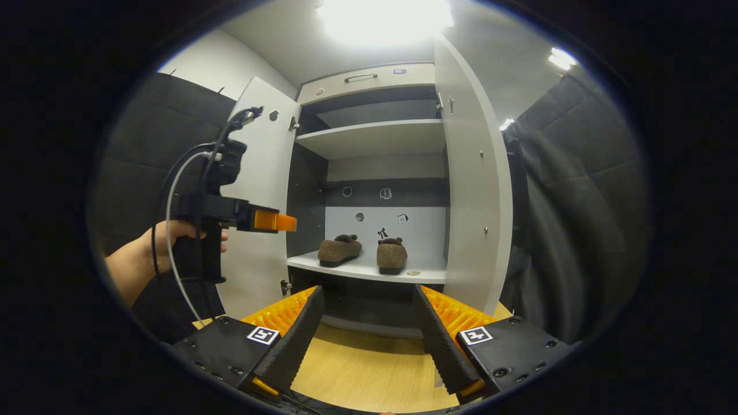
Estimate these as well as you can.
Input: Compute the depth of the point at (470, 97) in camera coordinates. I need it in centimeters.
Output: 16.5cm.
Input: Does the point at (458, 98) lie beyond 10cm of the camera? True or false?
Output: True.
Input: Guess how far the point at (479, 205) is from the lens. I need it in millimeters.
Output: 193mm.
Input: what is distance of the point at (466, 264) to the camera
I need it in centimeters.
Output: 23.2cm.
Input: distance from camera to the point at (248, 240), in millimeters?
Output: 367mm.
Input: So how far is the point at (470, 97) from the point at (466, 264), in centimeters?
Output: 26.1cm.
